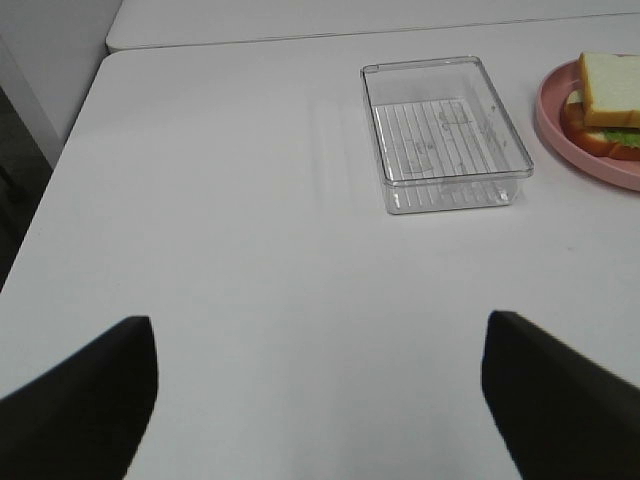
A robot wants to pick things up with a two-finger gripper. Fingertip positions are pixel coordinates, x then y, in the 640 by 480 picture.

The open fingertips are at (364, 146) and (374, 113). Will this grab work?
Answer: No

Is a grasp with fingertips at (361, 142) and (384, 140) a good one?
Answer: Yes

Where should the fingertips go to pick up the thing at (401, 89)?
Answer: [[351, 141], [395, 146]]

